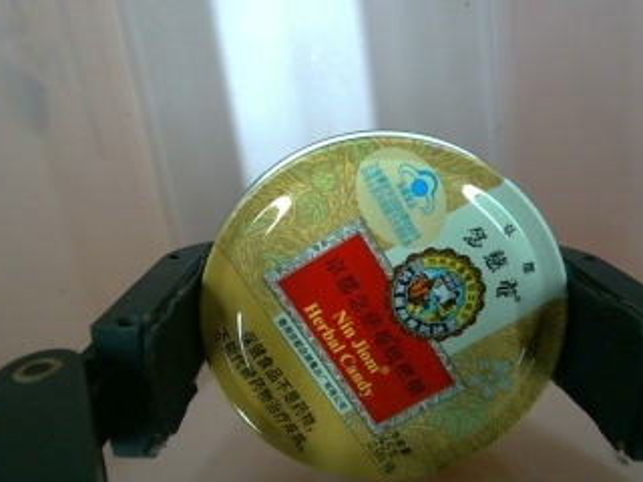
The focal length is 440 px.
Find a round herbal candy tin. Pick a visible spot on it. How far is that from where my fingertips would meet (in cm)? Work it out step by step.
Where the fingertips would meet: pixel (369, 265), depth ≈ 11.2 cm
Round herbal candy tin: pixel (384, 284), depth ≈ 6.7 cm
Forward = object depth - fingertip depth = 6.7 - 11.2 = -4.5 cm
Right of the fingertips ≈ -0.1 cm
Down from the fingertips ≈ 0.0 cm
Total distance = √(forward² + right² + down²) = √((-4.5)² + (-0.1)² + 0.0²) = 4.5 cm
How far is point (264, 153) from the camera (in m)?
0.178
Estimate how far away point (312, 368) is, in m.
0.071
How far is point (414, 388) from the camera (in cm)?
7.1
